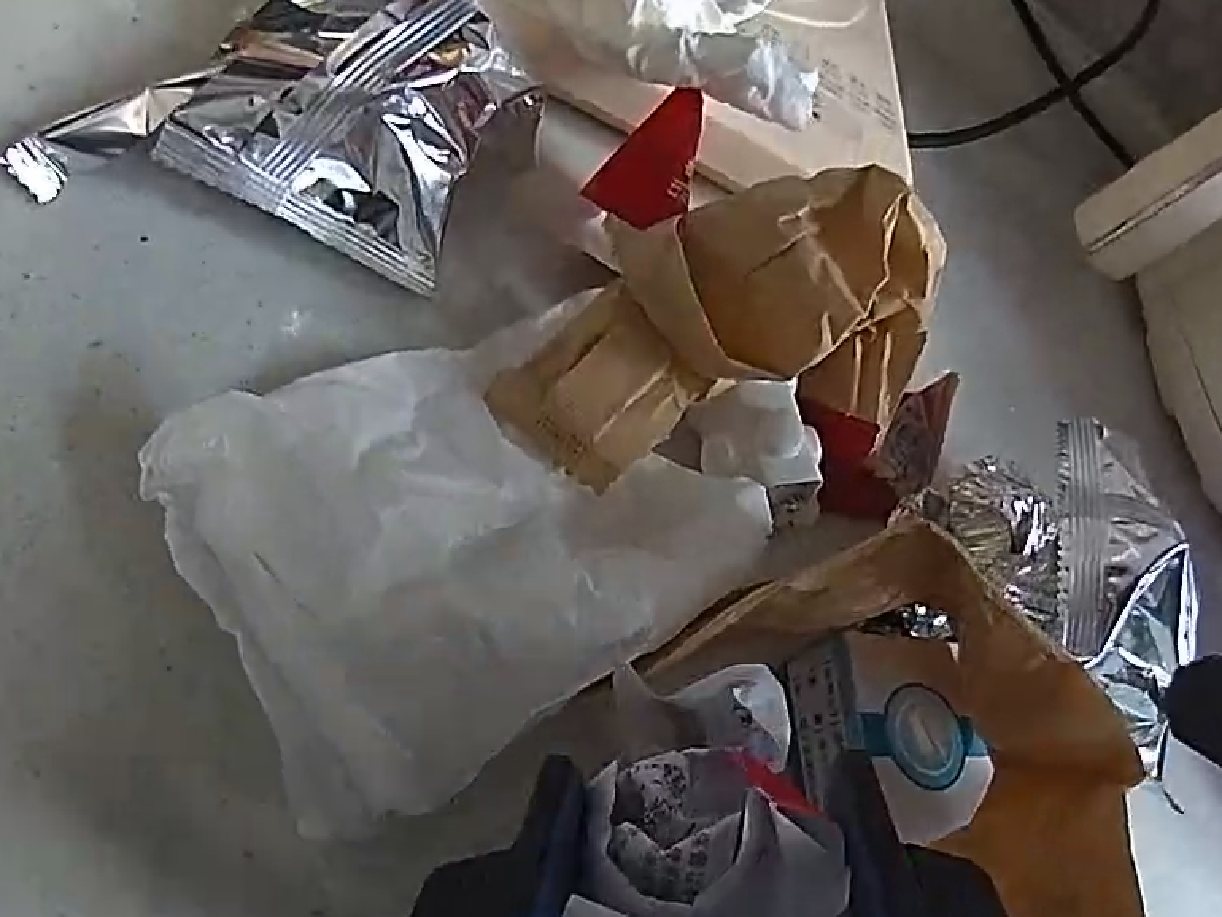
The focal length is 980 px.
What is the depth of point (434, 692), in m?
0.14
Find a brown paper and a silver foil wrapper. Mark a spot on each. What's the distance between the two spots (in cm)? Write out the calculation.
Brown paper: at (793, 275), depth ~ 16.9 cm
Silver foil wrapper: at (344, 110), depth ~ 15.7 cm
Difference across the image ~ 8.7 cm
Depth difference = 16.9 - 15.7 = 1.2 cm
Total distance = sqrt(difference across the image**2 + depth difference**2) = sqrt(8.7**2 + 1.2**2) = 8.8 cm
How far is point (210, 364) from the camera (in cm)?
15.6
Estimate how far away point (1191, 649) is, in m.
0.20
